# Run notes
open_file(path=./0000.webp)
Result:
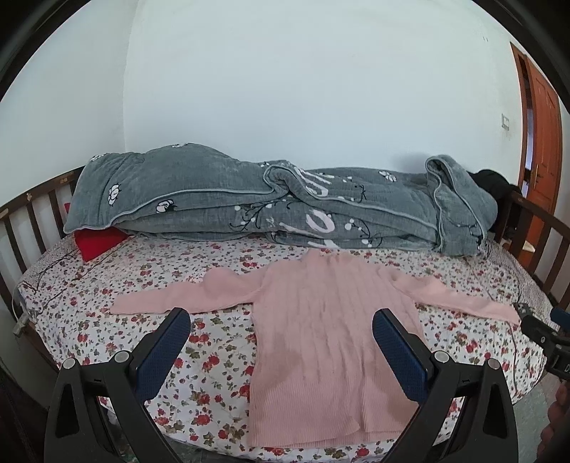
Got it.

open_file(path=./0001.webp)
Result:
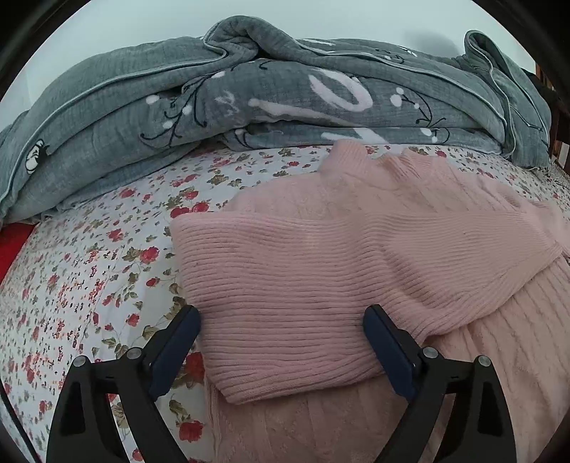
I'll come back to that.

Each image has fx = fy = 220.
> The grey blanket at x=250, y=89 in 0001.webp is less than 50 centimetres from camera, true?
yep
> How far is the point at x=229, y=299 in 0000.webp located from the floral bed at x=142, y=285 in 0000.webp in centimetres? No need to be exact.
26 centimetres
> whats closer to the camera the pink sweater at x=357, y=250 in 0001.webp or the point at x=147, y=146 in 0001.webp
the pink sweater at x=357, y=250 in 0001.webp
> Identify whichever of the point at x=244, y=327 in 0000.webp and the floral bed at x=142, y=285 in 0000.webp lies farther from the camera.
the floral bed at x=142, y=285 in 0000.webp
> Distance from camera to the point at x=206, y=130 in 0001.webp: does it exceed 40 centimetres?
nope
